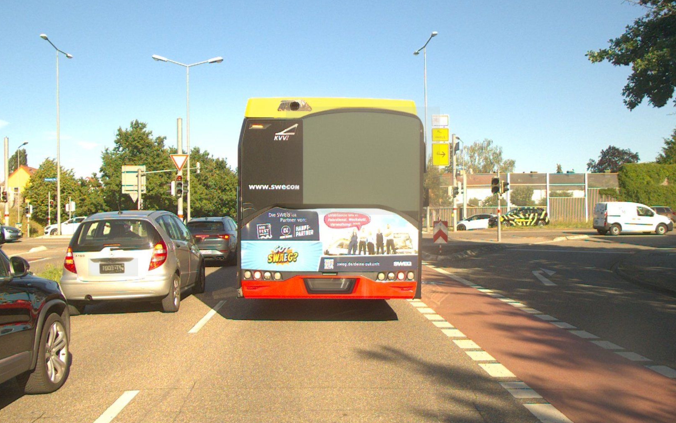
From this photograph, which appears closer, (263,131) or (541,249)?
(263,131)

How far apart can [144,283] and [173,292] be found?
1.63ft

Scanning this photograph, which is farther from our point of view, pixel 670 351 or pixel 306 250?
pixel 306 250

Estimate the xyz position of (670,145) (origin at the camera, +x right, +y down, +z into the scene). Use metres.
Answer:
(37.73, -7.09, 76.37)

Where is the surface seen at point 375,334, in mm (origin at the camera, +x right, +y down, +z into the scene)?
(491, 1524, 8775)

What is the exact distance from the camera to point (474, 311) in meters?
10.8

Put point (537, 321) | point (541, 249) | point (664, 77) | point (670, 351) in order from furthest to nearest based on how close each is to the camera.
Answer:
point (541, 249) > point (664, 77) > point (537, 321) > point (670, 351)

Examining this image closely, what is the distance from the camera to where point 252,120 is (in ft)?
29.7

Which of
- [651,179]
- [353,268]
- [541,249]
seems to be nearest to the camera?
[353,268]

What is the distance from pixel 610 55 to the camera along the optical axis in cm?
1441

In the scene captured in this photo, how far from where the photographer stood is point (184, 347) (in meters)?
7.84

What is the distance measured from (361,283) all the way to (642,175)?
64475 mm

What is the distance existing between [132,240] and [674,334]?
7.91m

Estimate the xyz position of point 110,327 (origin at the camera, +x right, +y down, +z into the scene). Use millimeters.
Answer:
(-3208, 1553, 9438)

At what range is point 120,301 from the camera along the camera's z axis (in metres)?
10.3

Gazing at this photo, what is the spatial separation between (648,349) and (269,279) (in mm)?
4779

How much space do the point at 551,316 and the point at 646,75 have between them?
6689 mm

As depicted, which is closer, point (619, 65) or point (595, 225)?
point (619, 65)

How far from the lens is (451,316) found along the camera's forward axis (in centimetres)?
1031

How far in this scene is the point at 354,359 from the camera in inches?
282

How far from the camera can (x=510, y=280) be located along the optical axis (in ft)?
52.3

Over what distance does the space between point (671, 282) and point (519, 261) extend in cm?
768

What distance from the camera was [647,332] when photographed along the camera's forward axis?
905 centimetres
